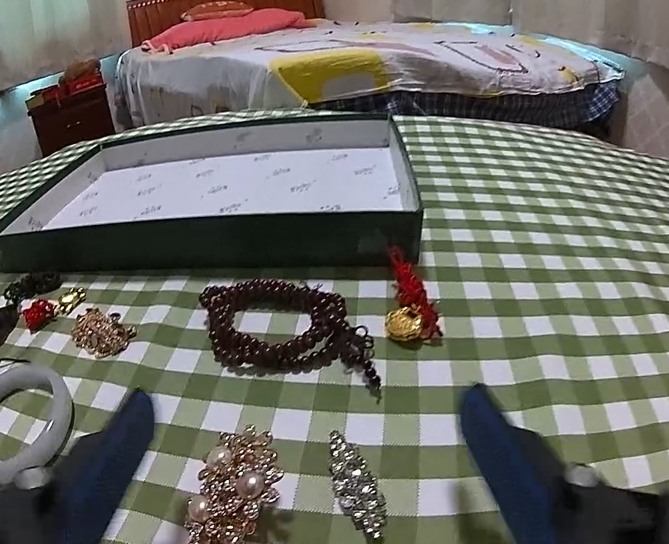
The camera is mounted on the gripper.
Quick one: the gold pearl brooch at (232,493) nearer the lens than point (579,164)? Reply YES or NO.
YES

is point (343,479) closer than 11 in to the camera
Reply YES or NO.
YES

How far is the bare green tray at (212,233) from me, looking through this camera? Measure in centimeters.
22.3 cm

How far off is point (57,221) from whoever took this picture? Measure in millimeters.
320 mm

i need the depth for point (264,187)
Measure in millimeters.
332 mm

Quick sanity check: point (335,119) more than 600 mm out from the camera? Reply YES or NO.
NO

